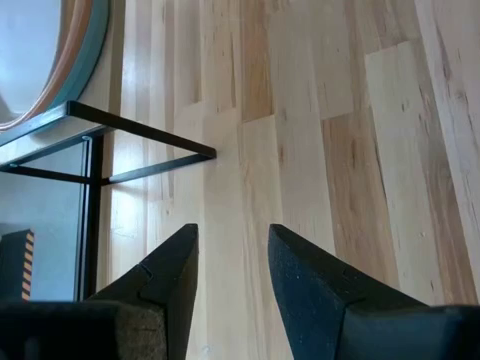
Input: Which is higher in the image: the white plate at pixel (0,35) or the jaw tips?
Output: the white plate at pixel (0,35)
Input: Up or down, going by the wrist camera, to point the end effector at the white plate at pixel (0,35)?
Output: up
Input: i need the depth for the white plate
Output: 32.4 centimetres
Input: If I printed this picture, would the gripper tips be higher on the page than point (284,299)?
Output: yes
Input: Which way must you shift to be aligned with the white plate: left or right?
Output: left
